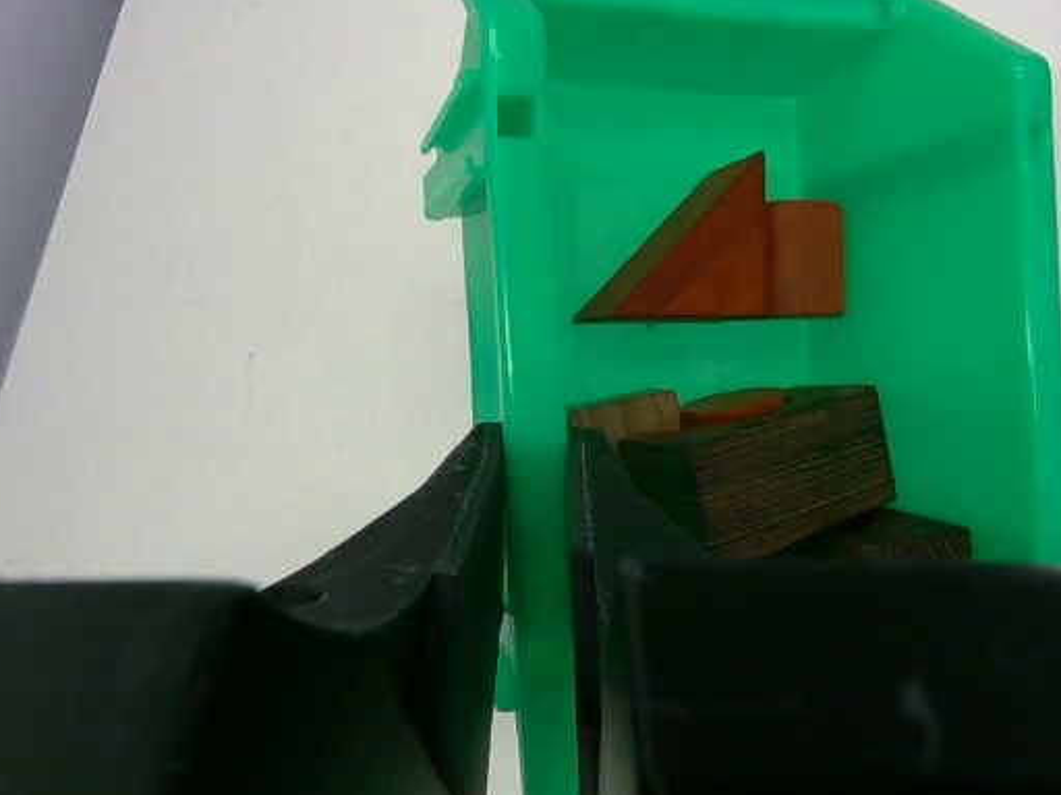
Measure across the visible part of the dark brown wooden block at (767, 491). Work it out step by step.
Real size ≈ 3.2 cm
Endpoints: (746, 420), (784, 547)
Size in pixels = √((784 − 746)² + (547 − 420)²) = 133 px
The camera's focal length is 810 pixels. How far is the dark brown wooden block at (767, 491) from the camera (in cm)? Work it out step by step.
Distance = focal length × real size / size in pixels = 810 × 3.2 / 133 = 19.5 cm
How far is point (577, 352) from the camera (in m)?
0.21
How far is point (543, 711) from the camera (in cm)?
12.8
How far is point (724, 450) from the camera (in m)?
0.19
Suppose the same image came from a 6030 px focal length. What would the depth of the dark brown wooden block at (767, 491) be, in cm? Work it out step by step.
Distance = focal length × real size / size in pixels = 6030 × 3.2 / 133 = 145.1 cm
